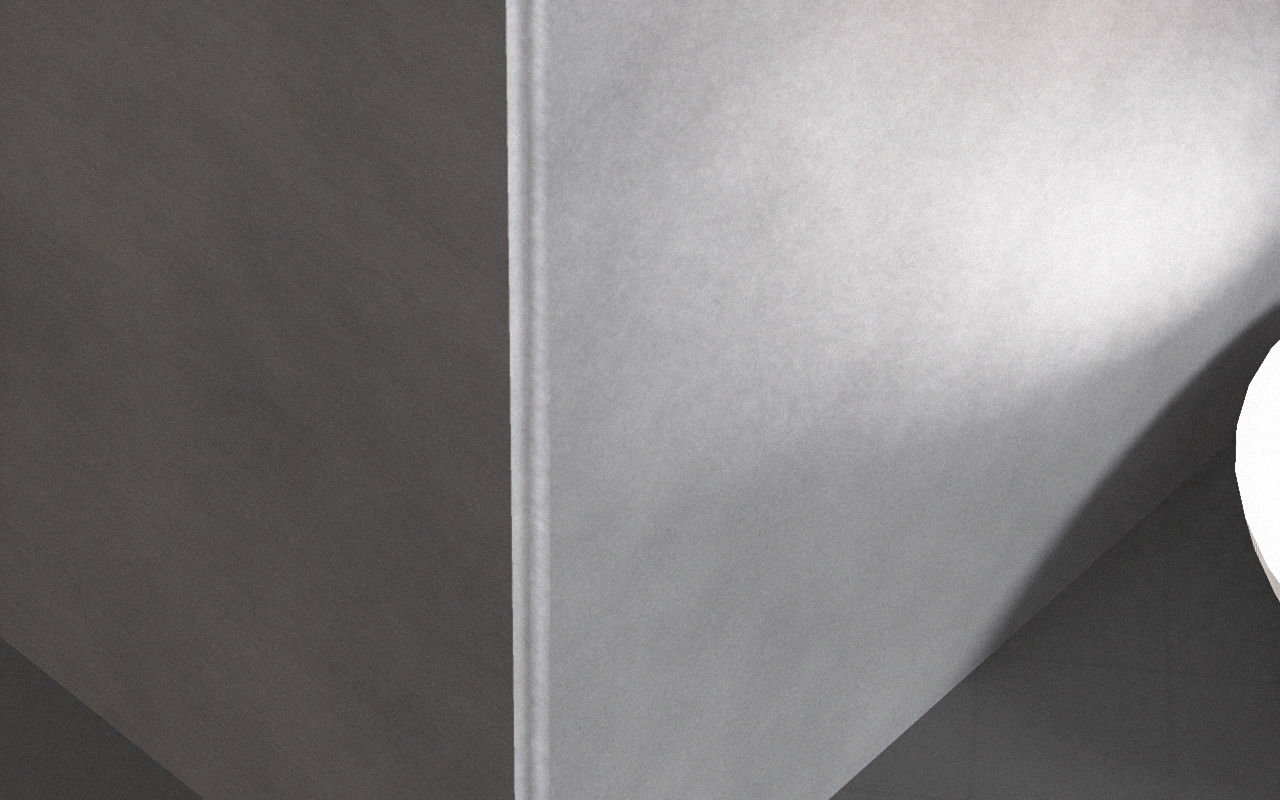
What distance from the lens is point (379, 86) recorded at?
15.49 inches

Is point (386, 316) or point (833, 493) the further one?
point (833, 493)

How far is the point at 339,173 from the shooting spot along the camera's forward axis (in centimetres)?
41.1

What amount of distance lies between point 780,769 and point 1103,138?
0.395 feet

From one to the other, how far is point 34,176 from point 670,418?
109mm

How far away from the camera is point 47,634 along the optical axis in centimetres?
56.0

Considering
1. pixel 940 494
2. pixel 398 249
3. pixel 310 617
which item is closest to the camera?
pixel 398 249

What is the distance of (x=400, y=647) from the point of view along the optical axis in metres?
0.468

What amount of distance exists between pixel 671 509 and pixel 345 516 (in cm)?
4.9

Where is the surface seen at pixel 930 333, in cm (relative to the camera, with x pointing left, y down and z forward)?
(-4.6, -1.1, 49.0)

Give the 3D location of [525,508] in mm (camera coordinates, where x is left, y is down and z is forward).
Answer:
(16, 15, 428)

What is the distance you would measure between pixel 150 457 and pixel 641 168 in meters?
0.129

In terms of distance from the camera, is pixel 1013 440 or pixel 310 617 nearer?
pixel 310 617

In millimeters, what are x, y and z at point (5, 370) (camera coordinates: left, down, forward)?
(106, -5, 515)

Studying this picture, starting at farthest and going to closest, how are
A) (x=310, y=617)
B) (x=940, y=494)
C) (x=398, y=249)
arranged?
(x=940, y=494) > (x=310, y=617) > (x=398, y=249)

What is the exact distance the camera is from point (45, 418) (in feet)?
1.685

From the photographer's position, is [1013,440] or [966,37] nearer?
[966,37]

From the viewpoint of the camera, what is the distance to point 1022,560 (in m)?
0.568

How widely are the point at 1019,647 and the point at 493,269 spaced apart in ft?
0.700

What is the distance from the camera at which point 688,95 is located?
1.311 ft

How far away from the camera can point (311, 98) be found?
406 millimetres

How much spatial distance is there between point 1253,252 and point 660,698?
167 mm

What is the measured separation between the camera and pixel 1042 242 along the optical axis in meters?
0.506
